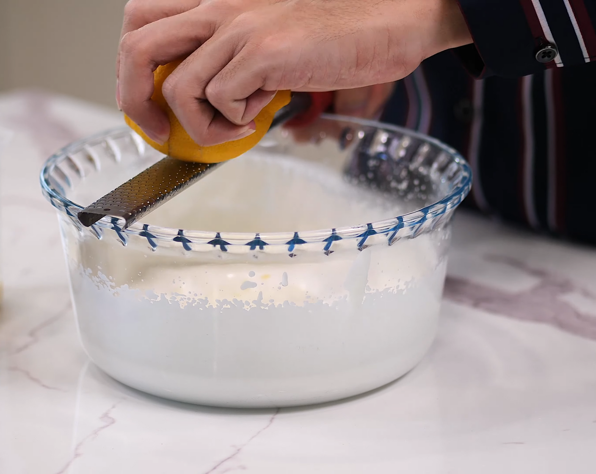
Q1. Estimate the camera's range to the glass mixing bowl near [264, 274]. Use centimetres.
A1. 50cm

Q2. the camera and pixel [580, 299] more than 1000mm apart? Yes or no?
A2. no

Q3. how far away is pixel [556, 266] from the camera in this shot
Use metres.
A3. 0.71m

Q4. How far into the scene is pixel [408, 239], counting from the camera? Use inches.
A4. 20in

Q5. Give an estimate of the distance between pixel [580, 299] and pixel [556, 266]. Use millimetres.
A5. 52mm

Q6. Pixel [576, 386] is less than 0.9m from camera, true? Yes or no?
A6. yes

